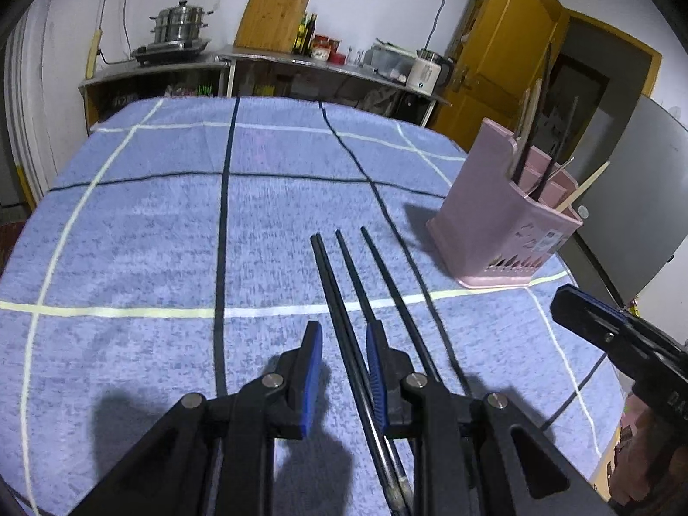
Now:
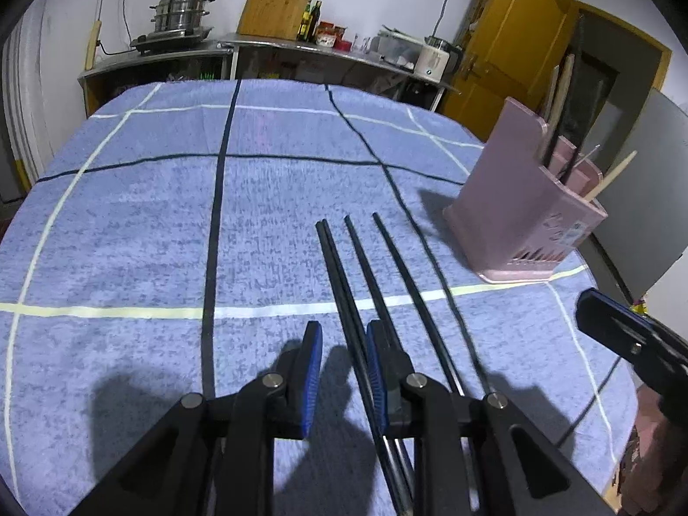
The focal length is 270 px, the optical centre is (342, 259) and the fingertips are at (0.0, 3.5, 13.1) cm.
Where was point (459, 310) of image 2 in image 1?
[437, 312]
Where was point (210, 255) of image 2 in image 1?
[219, 263]
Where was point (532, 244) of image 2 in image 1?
[506, 252]
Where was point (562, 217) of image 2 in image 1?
[534, 227]
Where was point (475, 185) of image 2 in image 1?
[454, 199]
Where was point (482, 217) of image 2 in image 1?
[461, 229]
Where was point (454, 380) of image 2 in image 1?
[434, 375]
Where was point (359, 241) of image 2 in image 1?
[348, 252]
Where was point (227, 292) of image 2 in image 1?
[235, 295]
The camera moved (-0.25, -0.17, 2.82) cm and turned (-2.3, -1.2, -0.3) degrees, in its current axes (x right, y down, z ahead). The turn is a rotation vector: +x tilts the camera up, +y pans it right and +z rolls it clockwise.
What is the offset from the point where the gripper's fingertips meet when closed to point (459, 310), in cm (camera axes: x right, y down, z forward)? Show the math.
In image 1: (437, 312)
Lens distortion: too large to triangulate
Depth ≈ 18.0 cm
Right of the camera ≈ 8.5 cm
Down from the camera ≈ 3.7 cm
Offset = (right, down, depth) − fingertips = (8.5, 3.7, 18.0) − (0.0, 3.5, 13.1) = (8.5, 0.2, 4.9) cm
Would closing now pinch that exact spot? no
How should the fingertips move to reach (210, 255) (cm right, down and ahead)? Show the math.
In image 1: (219, 263)
Lens distortion: small
Corrected for the turn = (219, 263) rotated by (2.3, 1.2, 0.3) degrees = (226, 252)
Disparity in x = 226 − 210 = 16 px
Pixels from centre = 226 − 342 = -116 px
Depth = (focal length × move right − pixels from centre × move ahead) ÷ disparity = (270 × (-0.25) − (-116) × 2.82) ÷ 16 = (-67.5 − (-327.12)) ÷ 16 = 259.62 ÷ 16 = 16.2 cm
Right of the camera ≈ -8.6 cm
Down from the camera ≈ -0.3 cm
Offset = (right, down, depth) − fingertips = (-8.6, -0.3, 16.2) − (0.0, 3.5, 13.1) = (-8.6, -3.8, 3.1) cm
Would closing now pinch that exact spot? no
